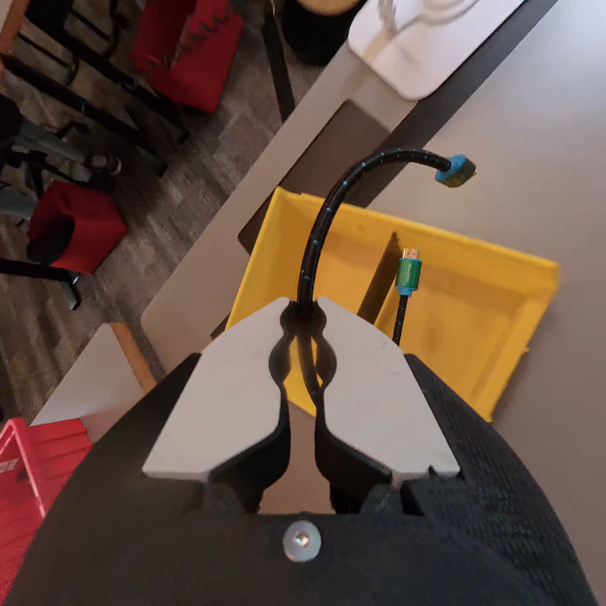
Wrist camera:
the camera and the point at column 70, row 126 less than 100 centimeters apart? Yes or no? no
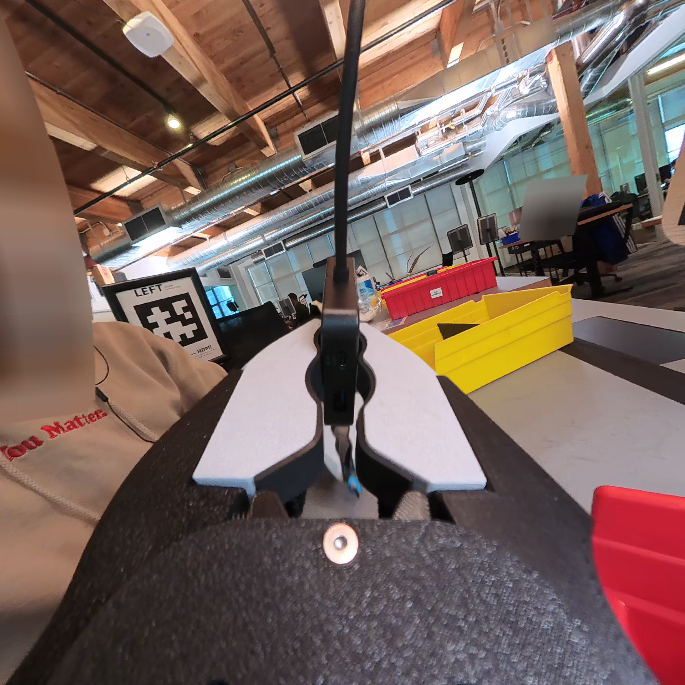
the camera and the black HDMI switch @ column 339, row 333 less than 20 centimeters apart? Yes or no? yes
